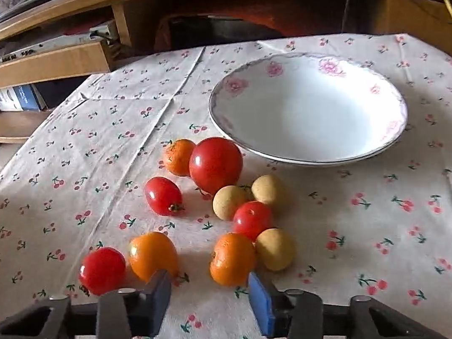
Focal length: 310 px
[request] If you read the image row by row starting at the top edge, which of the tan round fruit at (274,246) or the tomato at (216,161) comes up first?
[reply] the tomato
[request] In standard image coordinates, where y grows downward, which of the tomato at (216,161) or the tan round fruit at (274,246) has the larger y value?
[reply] the tan round fruit
